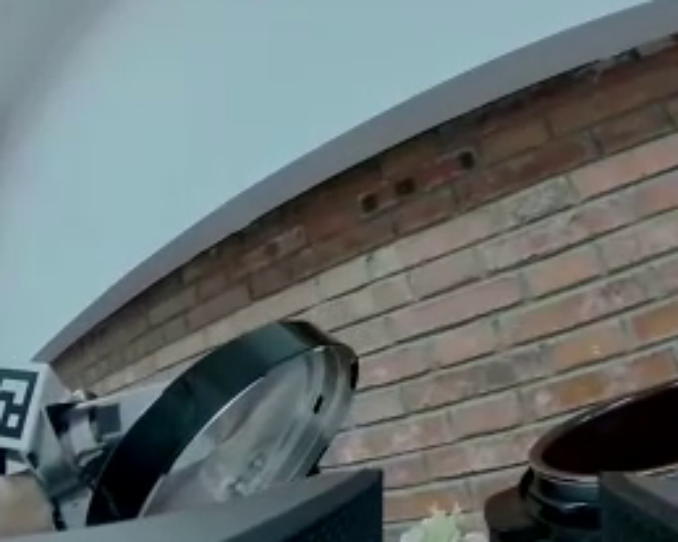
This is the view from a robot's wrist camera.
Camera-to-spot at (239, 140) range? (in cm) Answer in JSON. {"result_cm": 74.5}
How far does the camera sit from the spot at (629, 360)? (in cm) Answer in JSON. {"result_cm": 42.9}
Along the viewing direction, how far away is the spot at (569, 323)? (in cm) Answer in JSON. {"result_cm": 48.8}
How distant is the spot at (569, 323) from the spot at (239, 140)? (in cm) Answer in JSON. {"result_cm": 65.0}
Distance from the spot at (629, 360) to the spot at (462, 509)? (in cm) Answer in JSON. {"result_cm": 35.5}
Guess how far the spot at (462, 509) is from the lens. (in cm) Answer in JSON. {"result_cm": 54.9}
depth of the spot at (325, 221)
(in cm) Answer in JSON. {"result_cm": 78.0}
